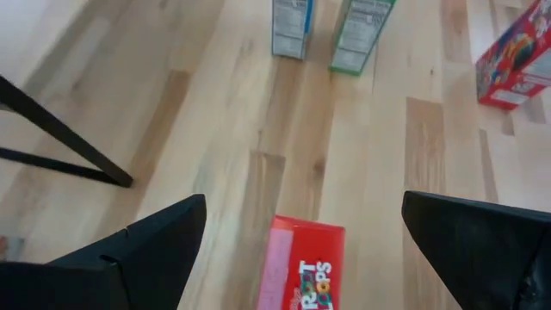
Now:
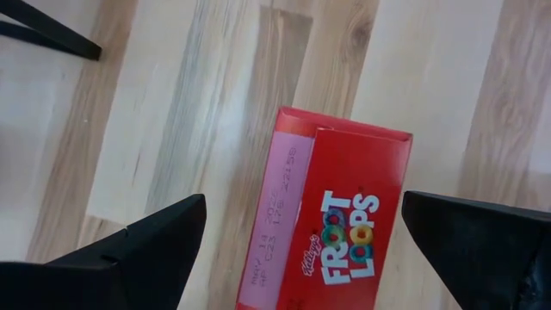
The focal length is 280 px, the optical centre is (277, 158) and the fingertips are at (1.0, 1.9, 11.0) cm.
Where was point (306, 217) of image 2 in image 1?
[291, 277]
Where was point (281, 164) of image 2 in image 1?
[276, 246]
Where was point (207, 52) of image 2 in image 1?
[212, 182]
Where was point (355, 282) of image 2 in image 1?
out of view
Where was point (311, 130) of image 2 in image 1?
[290, 227]
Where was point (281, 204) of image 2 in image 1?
[276, 270]
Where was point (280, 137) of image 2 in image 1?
[274, 231]
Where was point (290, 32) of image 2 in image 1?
[271, 167]
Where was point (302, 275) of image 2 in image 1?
out of view
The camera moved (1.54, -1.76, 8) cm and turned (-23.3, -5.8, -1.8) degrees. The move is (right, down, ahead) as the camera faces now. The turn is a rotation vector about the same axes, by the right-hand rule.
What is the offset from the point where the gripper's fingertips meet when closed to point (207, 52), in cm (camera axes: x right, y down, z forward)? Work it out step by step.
Match in image 1: (212, 182)
Lens distortion: small
Corrected for the turn = (212, 182) rotated by (23.3, 5.8, 1.8) degrees = (240, 64)
Parallax in x = 240 - 207 = 33 px
Pixels from centre = 240 - 277 = -37 px
Depth = (focal length × move right - pixels from centre × move ahead) / parallax = (280 × 1.54 - (-37) × 8) / 33 = (431.2 - (-296)) / 33 = 727.2 / 33 = 22.0 cm
Right of the camera = (x - centre x) × depth / focal length = (207 - 277) × 22.0 / 280 = -5.5 cm
Down from the camera = (y - centre y) × depth / focal length = (52 - 158) × 22.0 / 280 = -8.3 cm
Offset = (right, down, depth) - fingertips = (-5.5, -8.3, 22.0) - (1.0, 1.9, 11.0) = (-6.5, -10.2, 11.0) cm
Would the fingertips close on that exact spot? no
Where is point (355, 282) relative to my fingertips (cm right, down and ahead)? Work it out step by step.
Match in image 1: out of view, so can't triangulate
Estimated depth ≈ 11.1 cm
Right of the camera = (x - centre x) × depth / focal length = (355 - 277) × 11.1 / 280 = 3.1 cm
Down from the camera = (y - centre y) × depth / focal length = (282 - 158) × 11.1 / 280 = 4.9 cm
Offset = (right, down, depth) - fingertips = (3.1, 4.9, 11.1) - (1.0, 1.9, 11.0) = (2.1, 3.0, 0.1) cm
Would the fingertips close on that exact spot? no
